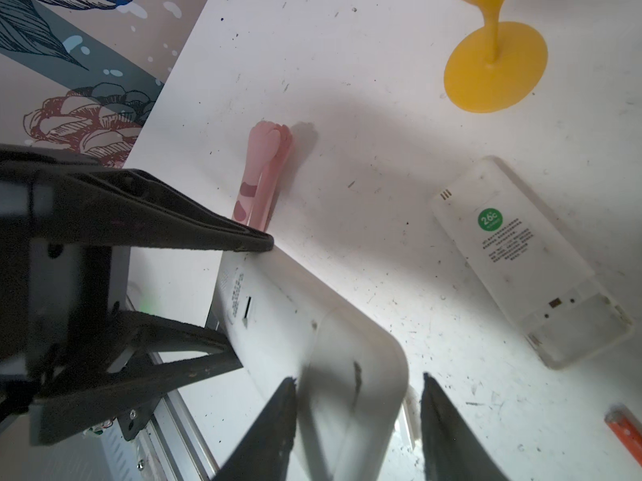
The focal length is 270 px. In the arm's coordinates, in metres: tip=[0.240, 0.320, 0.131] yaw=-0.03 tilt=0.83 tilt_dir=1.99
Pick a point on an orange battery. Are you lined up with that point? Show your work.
Orange battery: pixel (635, 437)
Spot straight below the gripper: (357, 390)
Gap right in the picture ≈ 0.106 m
Gap up in the picture ≈ -0.035 m
Picture right, in the arm's axes = (cos(yaw), sin(yaw)) = (cos(-0.03), sin(-0.03)) = (1.000, -0.030)
Picture up, in the arm's axes = (-sin(yaw), cos(yaw)) = (0.030, 1.000)
Move = gap right * picture right + gap up * picture up = 0.106 * (1.000, -0.030) + (-0.035) * (0.030, 1.000) = (0.105, -0.038) m
New position = tip + move = (0.240, 0.320) + (0.105, -0.038) = (0.345, 0.282) m
Length of the move = sqrt(0.105^2 + (-0.038)^2) = 0.112 m
Lined up (within 0.02 m)? 0.112 >= 0.02, so no
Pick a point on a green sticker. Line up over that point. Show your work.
Green sticker: pixel (490, 220)
Spot straight below the gripper: (357, 390)
Gap right in the picture ≈ 0.052 m
Gap up in the picture ≈ 0.081 m
Picture right, in the arm's axes = (cos(yaw), sin(yaw)) = (cos(-0.03), sin(-0.03)) = (1.000, -0.030)
Picture up, in the arm's axes = (-sin(yaw), cos(yaw)) = (0.030, 1.000)
Move = gap right * picture right + gap up * picture up = 0.052 * (1.000, -0.030) + 0.081 * (0.030, 1.000) = (0.054, 0.079) m
New position = tip + move = (0.240, 0.320) + (0.054, 0.079) = (0.294, 0.399) m
Length of the move = sqrt(0.054^2 + 0.079^2) = 0.096 m
Lined up before moving (within 0.02 m)? 0.096 >= 0.02, so no
